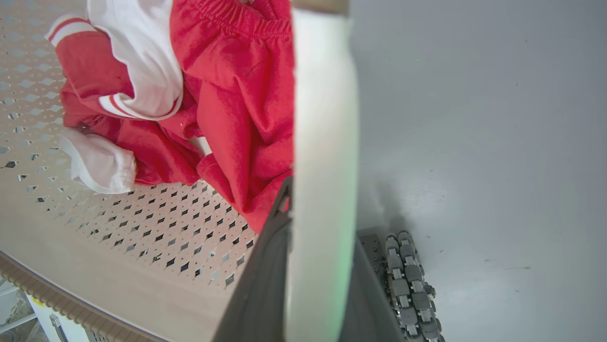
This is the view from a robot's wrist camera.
**Question:** Depth of the wheel located at <407, 280> from the viewer? Answer in millimetres. No need to be exact. Leave out the unit.
**Answer:** 329

**Question:** how far away is the spot at <420, 167> from the wheel located at <407, 280>
Answer in millimetres. No need to be exact. Leave out the unit.
**Answer:** 175

**Question:** How far apart, point to point, are the spot at <526, 82> and the spot at <483, 185>? Answer in millimetres. No need to be exact. Leave out the unit.
**Answer:** 160

**Question:** Figure out whether the spot at <518, 292> or the spot at <458, 63> is nearer the camera.
**Answer:** spot at <458, 63>

**Question:** please estimate depth for the spot at <516, 206>
Answer in millimetres. No need to be exact. Leave out the unit.
**Answer:** 363

